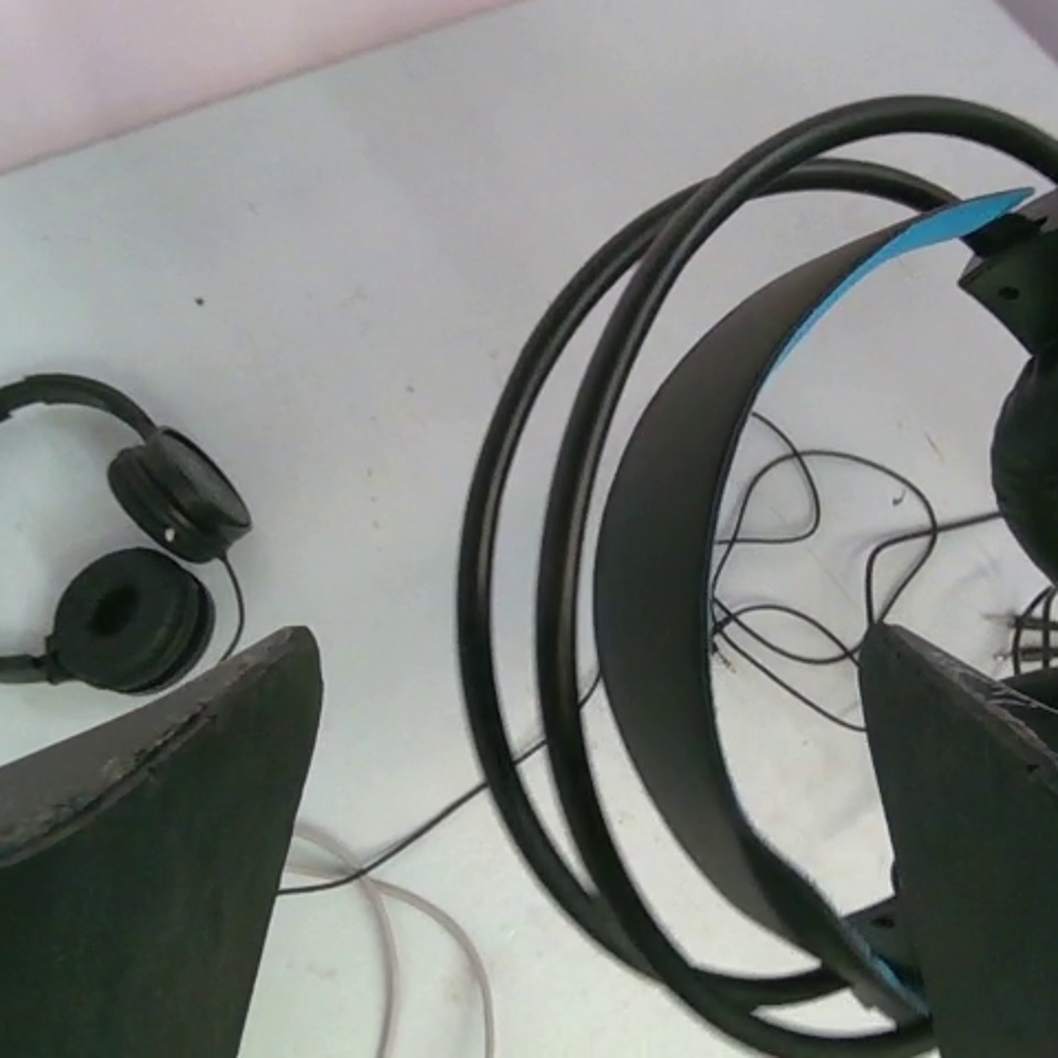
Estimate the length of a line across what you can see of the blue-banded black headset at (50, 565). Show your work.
True size: about 15.7 cm
Edge pixels: (9, 683), (112, 389)
Size in pixels = sqrt((112 - 9)^2 + (683 - 389)^2) = 312 px
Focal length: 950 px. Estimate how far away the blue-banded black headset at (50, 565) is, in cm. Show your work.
Depth = focal length * true size / size in pixels = 950 * 15.7 / 312 = 47.8 cm
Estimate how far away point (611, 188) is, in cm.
63.0
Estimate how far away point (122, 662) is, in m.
0.431
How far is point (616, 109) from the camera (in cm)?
65.8
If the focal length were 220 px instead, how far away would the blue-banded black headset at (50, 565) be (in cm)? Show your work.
Depth = focal length * true size / size in pixels = 220 * 15.7 / 312 = 11.1 cm
